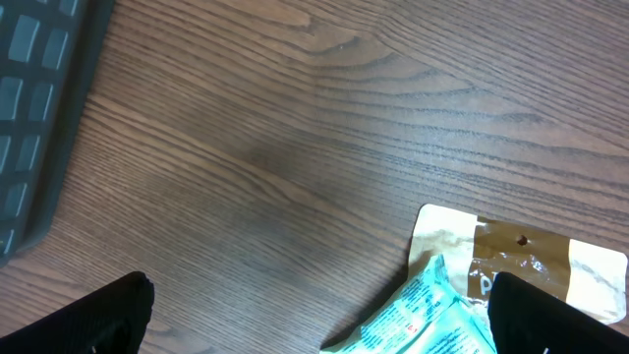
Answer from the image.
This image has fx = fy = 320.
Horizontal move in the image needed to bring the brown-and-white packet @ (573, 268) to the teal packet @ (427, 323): left.
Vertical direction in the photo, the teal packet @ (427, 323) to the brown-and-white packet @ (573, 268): up.
